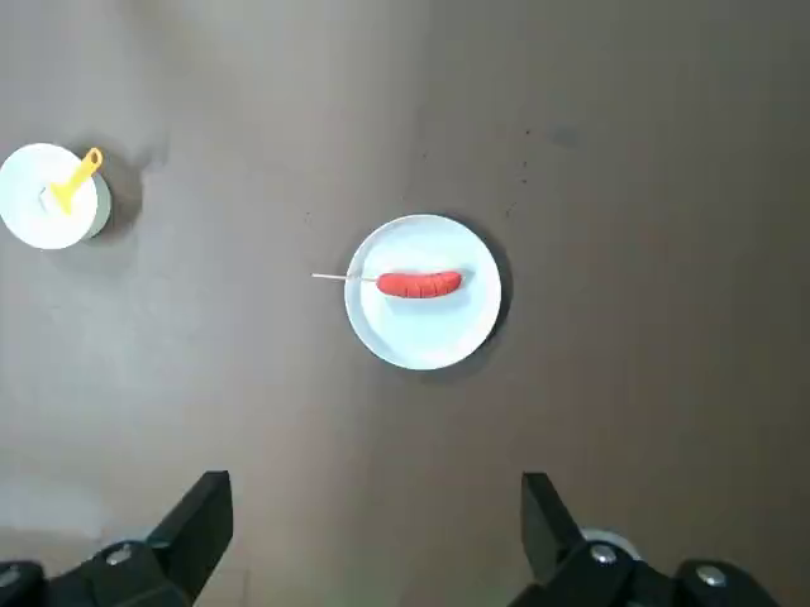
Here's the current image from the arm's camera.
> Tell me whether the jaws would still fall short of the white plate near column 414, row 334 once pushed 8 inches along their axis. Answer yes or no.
yes
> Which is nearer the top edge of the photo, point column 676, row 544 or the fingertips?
the fingertips
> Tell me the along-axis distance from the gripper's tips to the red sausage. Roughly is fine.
16 inches
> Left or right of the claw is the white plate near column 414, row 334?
right
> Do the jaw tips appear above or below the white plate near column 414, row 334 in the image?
below
